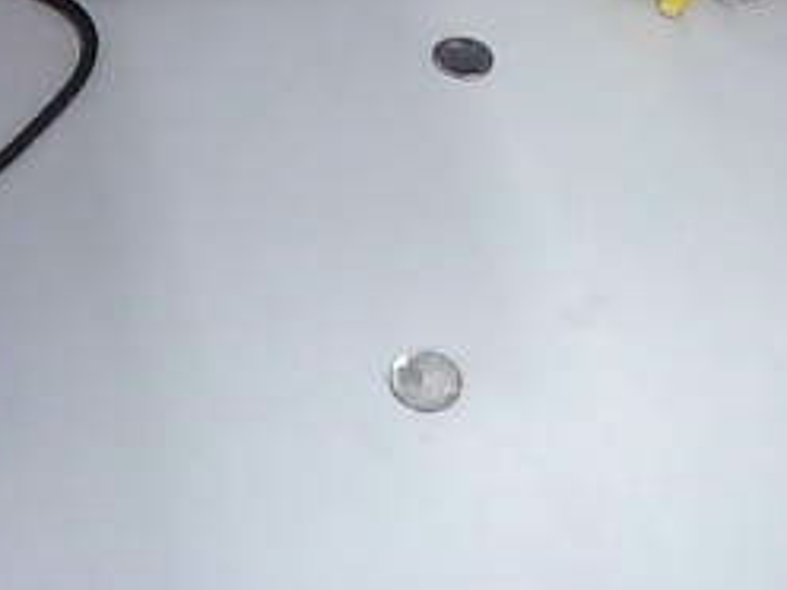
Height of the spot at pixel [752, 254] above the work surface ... 0 millimeters.
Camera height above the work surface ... 299 millimeters.
